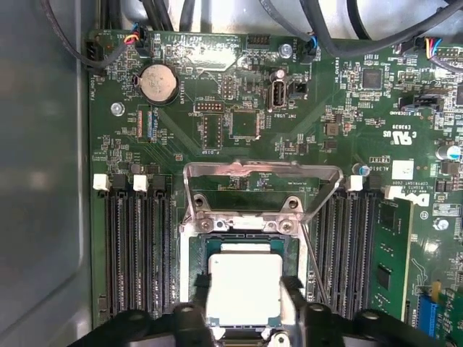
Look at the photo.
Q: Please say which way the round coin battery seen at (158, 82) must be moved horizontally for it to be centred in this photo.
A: right
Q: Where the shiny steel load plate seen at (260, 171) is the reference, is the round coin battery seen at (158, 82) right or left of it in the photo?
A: left
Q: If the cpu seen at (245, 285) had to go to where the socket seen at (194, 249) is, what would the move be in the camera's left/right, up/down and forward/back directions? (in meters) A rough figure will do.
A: left 0.03, up 0.02, forward 0.00
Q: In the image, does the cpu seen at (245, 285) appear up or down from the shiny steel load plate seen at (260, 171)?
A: down
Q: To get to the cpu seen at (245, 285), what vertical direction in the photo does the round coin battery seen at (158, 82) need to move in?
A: down
